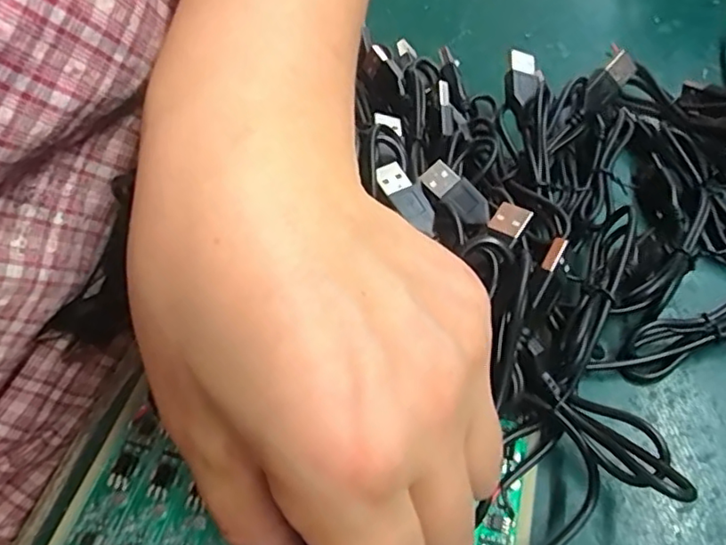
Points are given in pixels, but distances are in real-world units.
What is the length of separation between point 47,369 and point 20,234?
3.33 inches

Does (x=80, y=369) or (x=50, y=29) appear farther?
(x=80, y=369)

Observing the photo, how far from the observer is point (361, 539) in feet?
0.42

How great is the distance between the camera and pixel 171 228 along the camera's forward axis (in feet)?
0.45

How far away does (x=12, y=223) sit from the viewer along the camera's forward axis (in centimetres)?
21.7

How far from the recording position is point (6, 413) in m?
0.28

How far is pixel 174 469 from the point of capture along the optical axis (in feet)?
0.67

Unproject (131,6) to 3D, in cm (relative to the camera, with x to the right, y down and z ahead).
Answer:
(-7.5, -8.6, 19.9)

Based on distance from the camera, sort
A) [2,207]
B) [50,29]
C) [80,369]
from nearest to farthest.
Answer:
[50,29]
[2,207]
[80,369]

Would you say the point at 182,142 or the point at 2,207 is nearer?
the point at 182,142

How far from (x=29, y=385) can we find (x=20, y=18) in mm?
170

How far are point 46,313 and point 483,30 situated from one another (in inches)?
10.58

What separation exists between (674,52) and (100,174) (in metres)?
0.31

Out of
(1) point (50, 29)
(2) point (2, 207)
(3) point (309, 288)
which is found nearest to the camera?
(3) point (309, 288)

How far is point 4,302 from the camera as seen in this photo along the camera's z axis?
221mm

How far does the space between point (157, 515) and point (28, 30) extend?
0.492ft

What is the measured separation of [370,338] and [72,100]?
134 millimetres

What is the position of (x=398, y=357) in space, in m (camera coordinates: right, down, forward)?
(0.008, 0.019, 0.134)

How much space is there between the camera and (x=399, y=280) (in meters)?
0.15

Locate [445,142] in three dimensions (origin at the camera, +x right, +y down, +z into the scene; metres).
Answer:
(0.034, -0.054, 0.249)

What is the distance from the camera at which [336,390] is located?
0.410 feet

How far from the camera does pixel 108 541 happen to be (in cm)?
19.0

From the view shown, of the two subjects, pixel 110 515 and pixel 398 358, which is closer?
pixel 398 358
